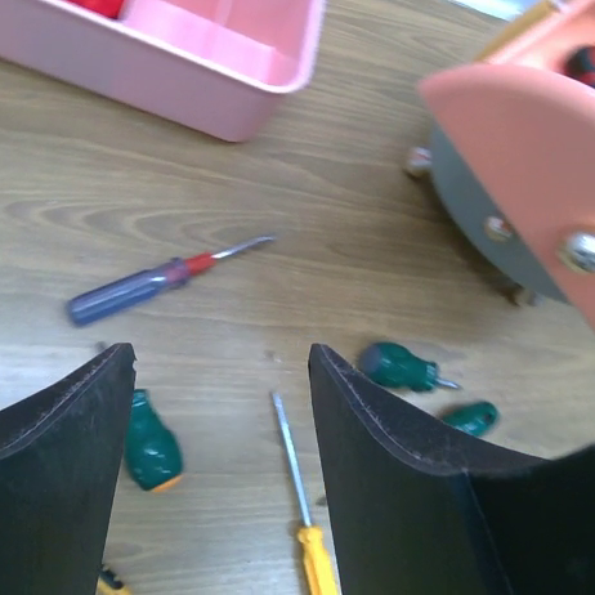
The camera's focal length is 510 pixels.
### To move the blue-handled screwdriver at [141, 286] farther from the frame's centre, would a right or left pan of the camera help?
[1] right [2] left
[1] right

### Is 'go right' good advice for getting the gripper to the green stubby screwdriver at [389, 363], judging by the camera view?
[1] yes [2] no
[1] yes

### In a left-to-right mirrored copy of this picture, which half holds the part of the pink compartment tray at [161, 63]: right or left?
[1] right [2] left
[1] right

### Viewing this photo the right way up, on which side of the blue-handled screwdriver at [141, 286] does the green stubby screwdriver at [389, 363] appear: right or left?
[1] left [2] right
[2] right

